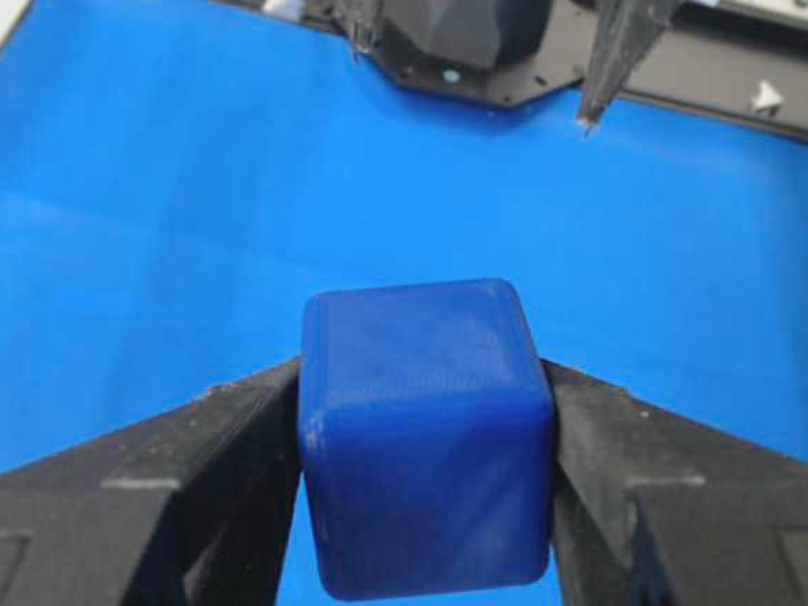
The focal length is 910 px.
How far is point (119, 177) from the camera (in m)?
0.564
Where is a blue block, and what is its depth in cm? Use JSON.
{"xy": [425, 436], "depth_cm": 11.4}
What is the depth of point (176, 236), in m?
0.548
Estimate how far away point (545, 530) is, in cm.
12.8
